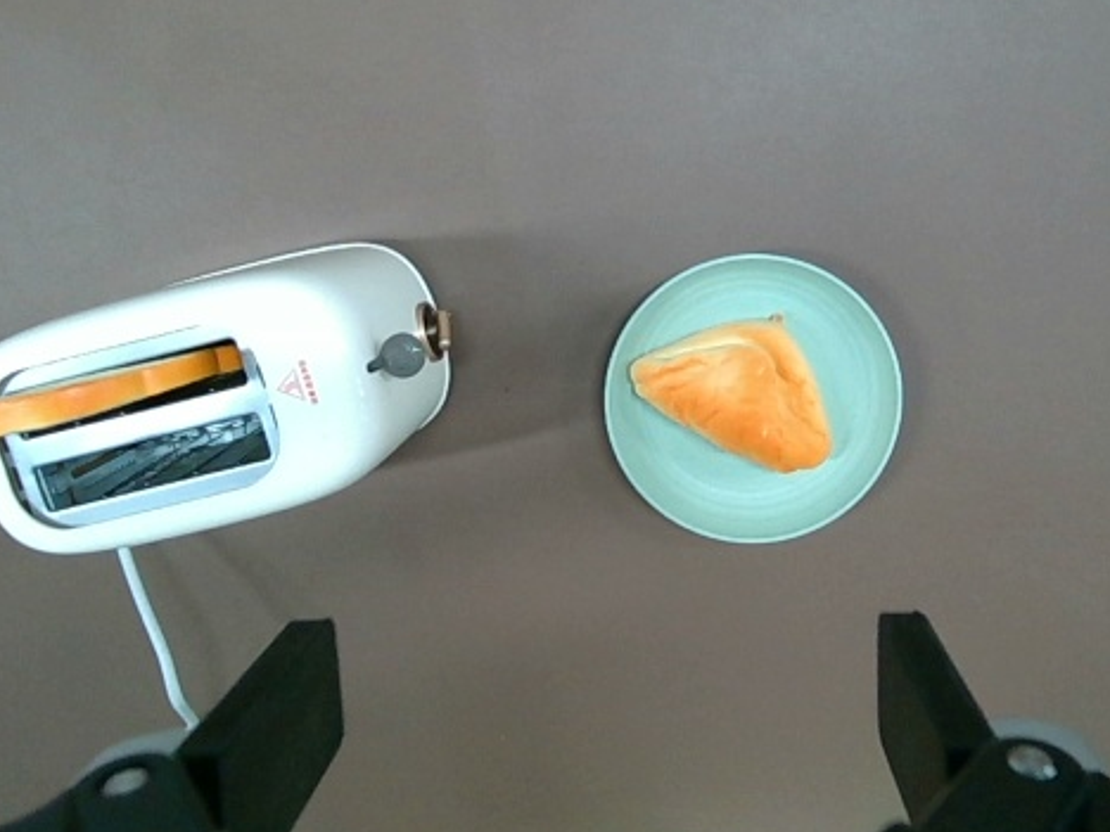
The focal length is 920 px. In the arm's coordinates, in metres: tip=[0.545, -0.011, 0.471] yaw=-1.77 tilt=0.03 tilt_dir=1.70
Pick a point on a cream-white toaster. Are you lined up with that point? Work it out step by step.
Cream-white toaster: at (202, 399)
Where the gripper would land: (681, 279)
Offset right in the image ≈ -0.252 m
Offset up in the image ≈ -0.043 m
Image right, in the arm's axes = (cos(yaw), sin(yaw)) = (cos(-1.77), sin(-1.77)) = (-0.198, -0.980)
Image up, in the arm's axes = (-sin(yaw), cos(yaw)) = (0.980, -0.198)
Move = offset right × image right + offset up × image up = -0.252 × (-0.198, -0.980) + (-0.043) × (0.980, -0.198) = (0.008, 0.255) m
Target = tip + move = (0.545, -0.011) + (0.008, 0.255) = (0.553, 0.244) m
Distance to move = √(0.008² + 0.255²) = 0.255 m
Lined up (within 0.02 m)? 0.255 ≥ 0.02, so no
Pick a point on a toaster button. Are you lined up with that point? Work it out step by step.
Toaster button: at (399, 354)
Where the gripper would land: (681, 279)
Offset right in the image ≈ -0.147 m
Offset up in the image ≈ -0.021 m
Image right, in the arm's axes = (cos(yaw), sin(yaw)) = (cos(-1.77), sin(-1.77)) = (-0.198, -0.980)
Image up, in the arm's axes = (-sin(yaw), cos(yaw)) = (0.980, -0.198)
Move = offset right × image right + offset up × image up = -0.147 × (-0.198, -0.980) + (-0.021) × (0.980, -0.198) = (0.009, 0.148) m
Target = tip + move = (0.545, -0.011) + (0.009, 0.148) = (0.554, 0.137) m
Distance to move = √(0.009² + 0.148²) = 0.148 m
Lined up (within 0.02 m)? 0.148 ≥ 0.02, so no
